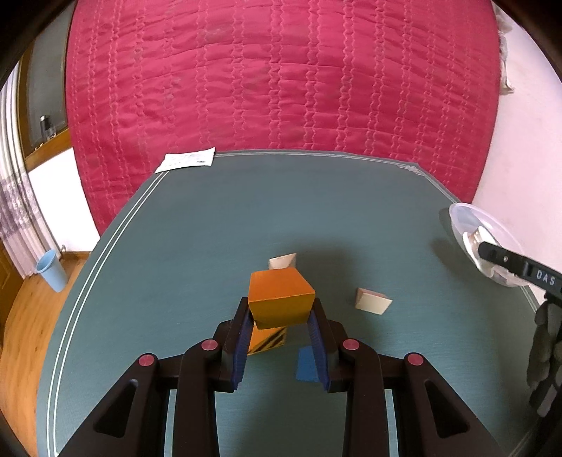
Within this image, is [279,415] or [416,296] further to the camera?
[416,296]

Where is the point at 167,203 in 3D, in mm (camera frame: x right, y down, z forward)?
(-203, -77, 337)

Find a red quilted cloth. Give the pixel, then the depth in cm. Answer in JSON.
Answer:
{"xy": [281, 77], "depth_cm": 44.7}

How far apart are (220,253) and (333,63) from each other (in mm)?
575

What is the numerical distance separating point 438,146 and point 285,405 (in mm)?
872

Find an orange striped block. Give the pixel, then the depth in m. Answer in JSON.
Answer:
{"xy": [269, 341], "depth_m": 0.159}

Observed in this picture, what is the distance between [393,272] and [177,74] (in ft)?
2.208

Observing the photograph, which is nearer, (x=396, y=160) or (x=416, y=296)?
(x=416, y=296)

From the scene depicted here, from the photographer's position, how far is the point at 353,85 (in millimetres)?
463

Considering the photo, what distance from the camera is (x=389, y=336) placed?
176 mm

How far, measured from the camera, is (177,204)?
0.335 metres

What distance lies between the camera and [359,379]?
58mm

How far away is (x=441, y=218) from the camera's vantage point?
0.342 m

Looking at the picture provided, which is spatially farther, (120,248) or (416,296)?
(120,248)

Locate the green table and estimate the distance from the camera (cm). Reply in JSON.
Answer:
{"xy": [197, 246], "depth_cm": 26.0}

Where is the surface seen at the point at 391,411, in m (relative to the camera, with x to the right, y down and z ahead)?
(0.087, 0.132, 0.120)

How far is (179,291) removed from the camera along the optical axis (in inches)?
8.15

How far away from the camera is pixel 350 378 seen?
64mm

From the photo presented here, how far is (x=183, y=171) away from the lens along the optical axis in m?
0.439

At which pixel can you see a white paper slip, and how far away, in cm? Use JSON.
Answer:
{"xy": [186, 160], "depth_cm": 47.5}

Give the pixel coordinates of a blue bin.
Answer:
[53, 271]

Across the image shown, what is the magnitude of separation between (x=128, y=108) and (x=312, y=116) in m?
0.554
